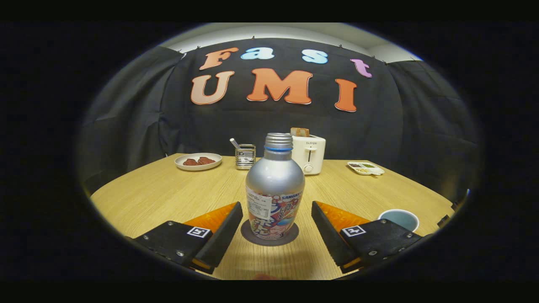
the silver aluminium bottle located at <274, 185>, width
About 6.3 cm.

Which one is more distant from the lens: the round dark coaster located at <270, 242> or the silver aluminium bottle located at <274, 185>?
The round dark coaster, it's more distant.

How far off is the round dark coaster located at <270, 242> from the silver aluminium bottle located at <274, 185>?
12.0 cm or so.

